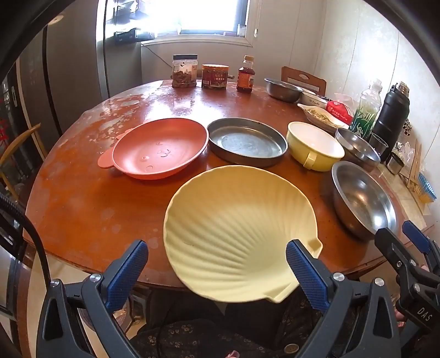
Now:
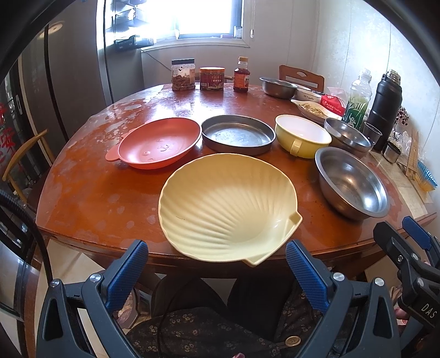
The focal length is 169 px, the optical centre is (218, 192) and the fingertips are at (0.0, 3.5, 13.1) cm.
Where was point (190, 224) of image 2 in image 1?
[199, 251]
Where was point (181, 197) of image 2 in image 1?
[188, 218]
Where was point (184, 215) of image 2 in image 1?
[192, 240]
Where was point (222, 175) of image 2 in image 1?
[234, 192]
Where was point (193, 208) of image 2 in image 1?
[202, 231]
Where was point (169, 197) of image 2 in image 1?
[175, 218]
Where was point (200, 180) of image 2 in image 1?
[209, 197]
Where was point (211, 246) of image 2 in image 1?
[225, 278]
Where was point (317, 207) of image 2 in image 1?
[330, 227]
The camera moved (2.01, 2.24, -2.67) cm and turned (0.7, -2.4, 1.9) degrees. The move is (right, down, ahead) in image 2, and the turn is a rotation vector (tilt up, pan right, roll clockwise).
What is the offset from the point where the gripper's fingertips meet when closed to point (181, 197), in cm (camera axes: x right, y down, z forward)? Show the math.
Match in image 1: (188, 218)
Lens distortion: small
Corrected for the turn = (188, 218) rotated by (-0.7, 2.4, -1.9) degrees = (196, 221)
Parallax in y = 221 - 197 = 24 px
Pixels from centre = 221 - 192 = 29 px
Depth = (focal length * move down - pixels from centre * move ahead) / parallax = (169 * 2.24 - 29 * (-2.67)) / 24 = (378.56 - (-77.43)) / 24 = 455.99 / 24 = 19.0 cm
Right of the camera = (x - centre x) * depth / focal length = (181 - 218) * 19.0 / 169 = -4.2 cm
Down from the camera = (y - centre y) * depth / focal length = (197 - 192) * 19.0 / 169 = 0.6 cm
From the fingertips = (right, down, depth) - fingertips = (-4.2, 0.6, 19.0) - (0.0, 3.5, 13.1) = (-4.2, -2.9, 5.9) cm
Between the fingers? no
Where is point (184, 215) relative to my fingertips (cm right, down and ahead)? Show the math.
Match in image 1: (192, 240)
Lens distortion: small
Corrected for the turn = (192, 240) rotated by (-0.7, 2.4, -1.9) degrees = (201, 243)
Parallax in y = 243 - 215 = 28 px
Pixels from centre = 243 - 192 = 51 px
Depth = (focal length * move down - pixels from centre * move ahead) / parallax = (169 * 2.24 - 51 * (-2.67)) / 28 = (378.56 - (-136.17)) / 28 = 514.73 / 28 = 18.4 cm
Right of the camera = (x - centre x) * depth / focal length = (184 - 218) * 18.4 / 169 = -3.7 cm
Down from the camera = (y - centre y) * depth / focal length = (215 - 192) * 18.4 / 169 = 2.5 cm
From the fingertips = (right, down, depth) - fingertips = (-3.7, 2.5, 18.4) - (0.0, 3.5, 13.1) = (-3.7, -1.0, 5.3) cm
Between the fingers? no
